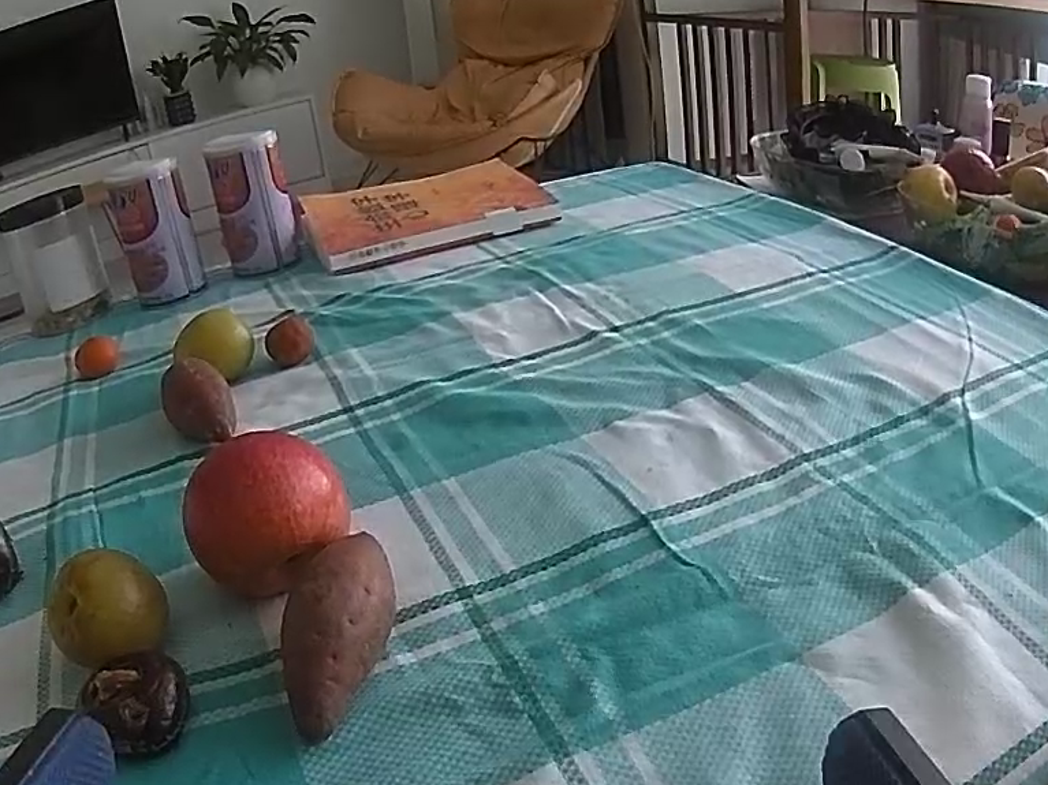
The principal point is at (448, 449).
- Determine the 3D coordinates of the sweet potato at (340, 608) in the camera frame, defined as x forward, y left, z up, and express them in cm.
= 28.5, 4.2, -4.7
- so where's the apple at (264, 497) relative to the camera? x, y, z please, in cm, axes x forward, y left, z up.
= 31.3, 7.6, -1.0
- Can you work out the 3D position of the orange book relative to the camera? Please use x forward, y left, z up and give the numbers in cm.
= 69.9, 6.0, 21.5
